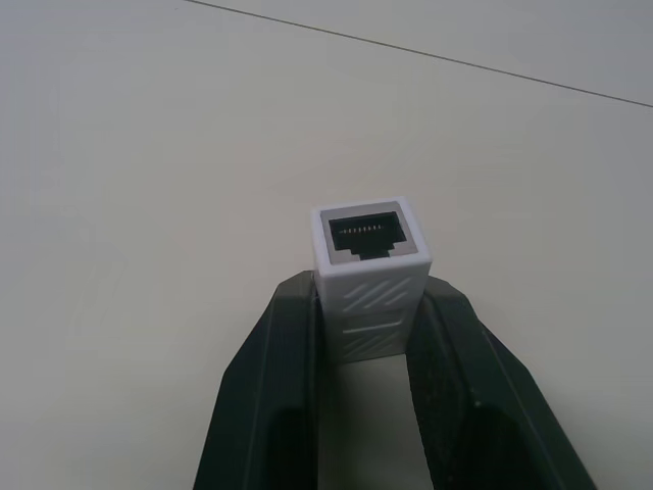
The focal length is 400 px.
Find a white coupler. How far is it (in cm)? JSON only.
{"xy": [370, 274], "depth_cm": 7.1}
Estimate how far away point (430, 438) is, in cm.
7.2
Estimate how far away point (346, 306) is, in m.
0.076
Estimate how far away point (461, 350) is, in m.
0.064
